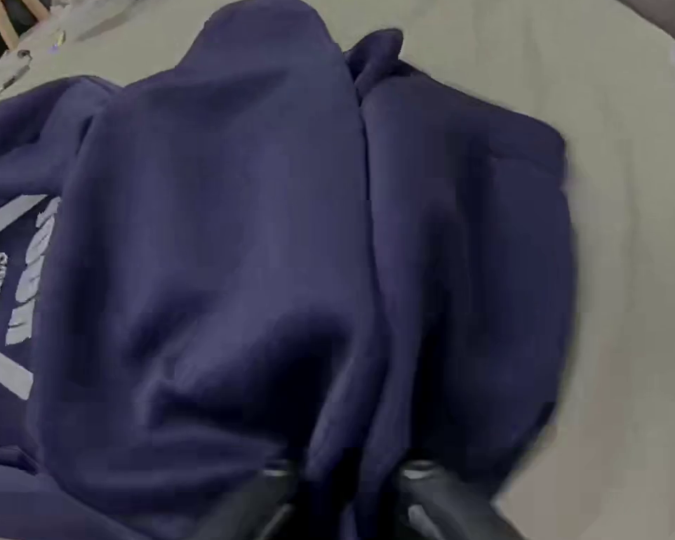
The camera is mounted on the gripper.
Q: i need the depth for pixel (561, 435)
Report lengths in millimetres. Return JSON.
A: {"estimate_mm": 118}
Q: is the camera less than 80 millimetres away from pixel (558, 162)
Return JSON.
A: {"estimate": false}
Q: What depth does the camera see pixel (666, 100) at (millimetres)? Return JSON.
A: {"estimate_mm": 215}
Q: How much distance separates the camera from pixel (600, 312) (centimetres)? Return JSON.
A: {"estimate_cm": 14.0}
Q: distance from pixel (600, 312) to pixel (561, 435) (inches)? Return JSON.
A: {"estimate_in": 2.2}
